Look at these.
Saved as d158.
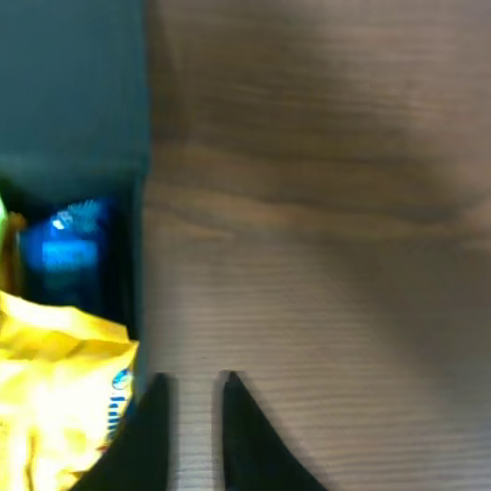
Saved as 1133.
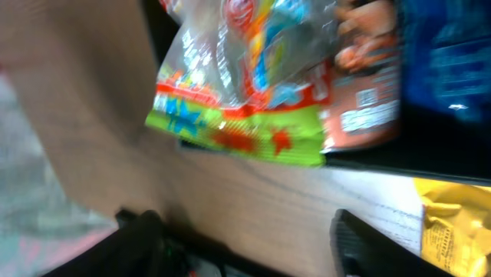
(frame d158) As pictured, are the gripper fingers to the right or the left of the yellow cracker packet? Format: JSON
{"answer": "right"}

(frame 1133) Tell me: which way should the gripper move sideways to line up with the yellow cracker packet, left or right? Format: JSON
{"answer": "right"}

